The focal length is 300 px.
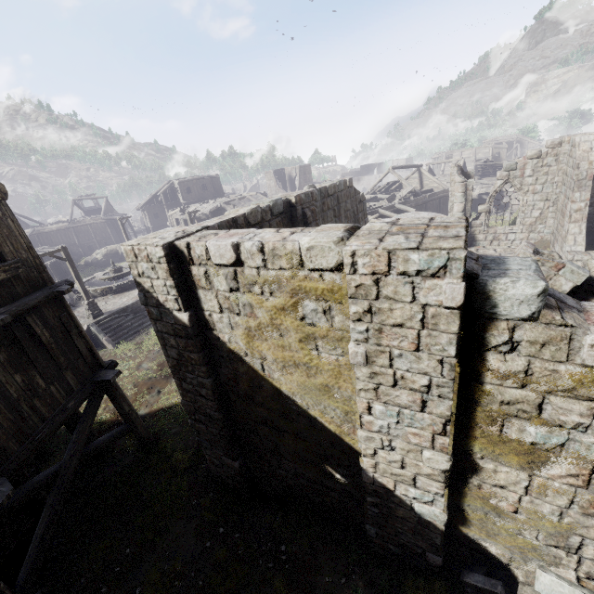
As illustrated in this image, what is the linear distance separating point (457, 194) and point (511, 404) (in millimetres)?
18814

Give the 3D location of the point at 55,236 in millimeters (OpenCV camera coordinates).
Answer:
(-36226, -9109, 44500)

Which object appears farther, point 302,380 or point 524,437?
point 302,380

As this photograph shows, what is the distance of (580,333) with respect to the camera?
309 centimetres

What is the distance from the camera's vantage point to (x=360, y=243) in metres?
3.53

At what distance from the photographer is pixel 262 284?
15.8 feet

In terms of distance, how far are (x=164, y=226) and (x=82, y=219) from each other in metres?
11.9

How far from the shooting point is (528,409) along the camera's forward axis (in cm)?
370

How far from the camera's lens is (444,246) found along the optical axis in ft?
10.00

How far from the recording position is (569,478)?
386 cm

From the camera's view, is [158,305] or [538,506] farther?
[158,305]

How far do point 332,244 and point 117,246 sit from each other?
44.1 metres

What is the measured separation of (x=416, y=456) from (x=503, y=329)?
2.34 m

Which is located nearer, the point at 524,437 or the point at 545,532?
the point at 524,437

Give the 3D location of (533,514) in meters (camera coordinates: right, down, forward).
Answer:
(3.43, 3.16, 4.31)

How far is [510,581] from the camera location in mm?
4961

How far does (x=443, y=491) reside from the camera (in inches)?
178

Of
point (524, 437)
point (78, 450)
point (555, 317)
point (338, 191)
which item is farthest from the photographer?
point (338, 191)

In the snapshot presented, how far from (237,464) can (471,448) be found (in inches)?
220

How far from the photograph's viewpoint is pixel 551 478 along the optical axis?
3.97 metres

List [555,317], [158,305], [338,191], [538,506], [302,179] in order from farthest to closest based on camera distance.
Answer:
1. [302,179]
2. [338,191]
3. [158,305]
4. [538,506]
5. [555,317]

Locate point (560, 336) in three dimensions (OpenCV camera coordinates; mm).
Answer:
(2827, 424, 3191)

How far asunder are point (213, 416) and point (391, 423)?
14.5 ft
